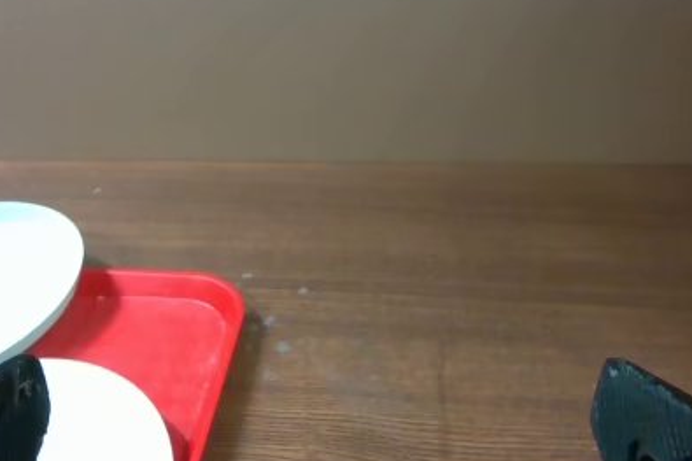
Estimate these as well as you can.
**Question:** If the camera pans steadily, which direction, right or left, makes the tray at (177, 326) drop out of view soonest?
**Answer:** right

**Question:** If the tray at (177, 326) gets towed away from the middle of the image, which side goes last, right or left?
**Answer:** right

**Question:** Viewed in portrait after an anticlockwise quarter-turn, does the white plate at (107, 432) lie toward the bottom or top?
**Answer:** bottom

